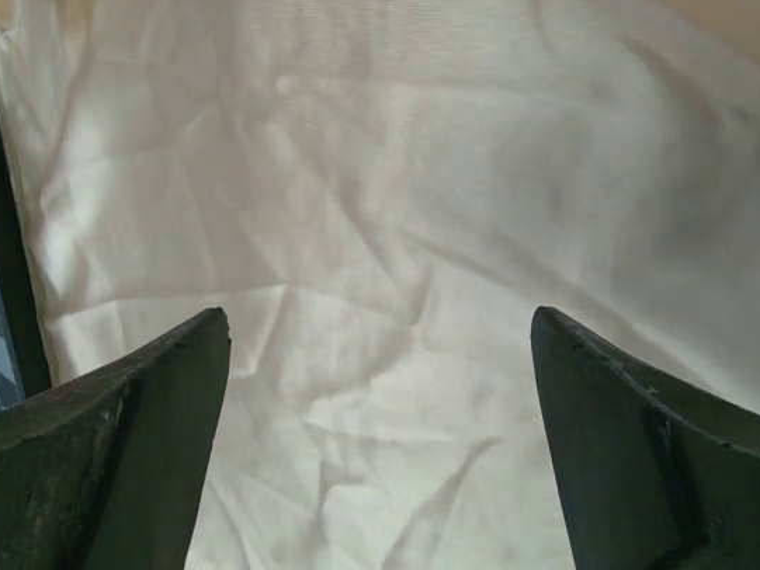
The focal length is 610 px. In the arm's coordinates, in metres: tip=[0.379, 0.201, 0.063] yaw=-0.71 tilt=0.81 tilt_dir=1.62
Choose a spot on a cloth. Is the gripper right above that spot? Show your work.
Cloth: pixel (353, 141)
Going straight down, the gripper lands at: (469, 269)
Gap right in the image ~ -0.043 m
Gap up in the image ~ 0.034 m
Image right, in the arm's axes = (cos(yaw), sin(yaw)) = (cos(-0.71), sin(-0.71)) = (0.758, -0.652)
Image up, in the arm's axes = (-sin(yaw), cos(yaw)) = (0.652, 0.758)
Move = gap right * image right + gap up * image up = -0.043 * (0.758, -0.652) + 0.034 * (0.652, 0.758) = (-0.010, 0.054) m
Goal = tip + move = (0.379, 0.201) + (-0.010, 0.054) = (0.369, 0.255) m
Distance to move = sqrt((-0.010)**2 + 0.054**2) = 0.055 m
Lined up (within 0.02 m)? 0.055 >= 0.02, so no
